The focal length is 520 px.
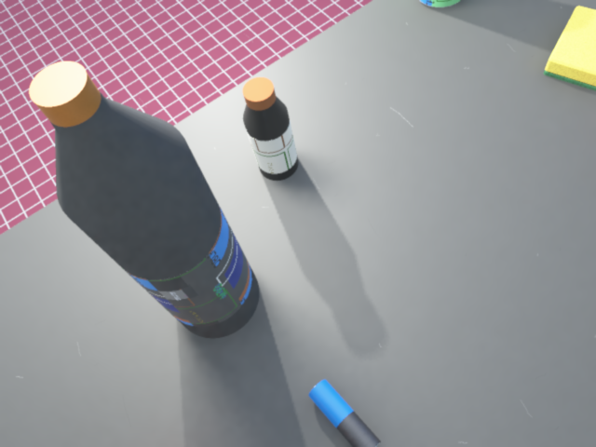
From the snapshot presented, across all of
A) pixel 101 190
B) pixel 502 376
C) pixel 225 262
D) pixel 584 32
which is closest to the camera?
pixel 101 190

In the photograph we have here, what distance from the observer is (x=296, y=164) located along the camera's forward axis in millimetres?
592

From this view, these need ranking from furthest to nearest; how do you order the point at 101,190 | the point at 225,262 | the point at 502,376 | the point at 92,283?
the point at 92,283 → the point at 502,376 → the point at 225,262 → the point at 101,190

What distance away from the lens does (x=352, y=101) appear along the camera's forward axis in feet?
2.079

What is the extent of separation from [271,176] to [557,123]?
32.4 centimetres

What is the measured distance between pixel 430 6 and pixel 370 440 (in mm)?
541

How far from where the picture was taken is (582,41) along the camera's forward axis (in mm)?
601

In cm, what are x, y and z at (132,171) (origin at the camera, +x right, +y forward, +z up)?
(-9.4, 29.7, 2.9)

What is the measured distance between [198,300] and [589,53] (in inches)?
20.07

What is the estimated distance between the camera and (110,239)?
1.061 ft

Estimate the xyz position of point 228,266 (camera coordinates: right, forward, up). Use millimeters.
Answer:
(-56, 426, -35)

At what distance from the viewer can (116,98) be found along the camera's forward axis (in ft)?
5.337

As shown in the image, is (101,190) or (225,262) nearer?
(101,190)

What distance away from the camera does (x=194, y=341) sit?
20.36 inches

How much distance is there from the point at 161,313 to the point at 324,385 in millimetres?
185

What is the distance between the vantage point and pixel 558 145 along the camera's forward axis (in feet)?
1.869

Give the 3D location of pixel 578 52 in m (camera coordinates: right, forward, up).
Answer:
(0.319, 0.594, 0.194)

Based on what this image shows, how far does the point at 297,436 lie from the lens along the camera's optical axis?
0.464 meters

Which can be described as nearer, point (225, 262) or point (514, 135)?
point (225, 262)

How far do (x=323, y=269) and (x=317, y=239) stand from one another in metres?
0.035

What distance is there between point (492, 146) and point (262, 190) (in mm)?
260

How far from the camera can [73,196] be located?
12.01 inches
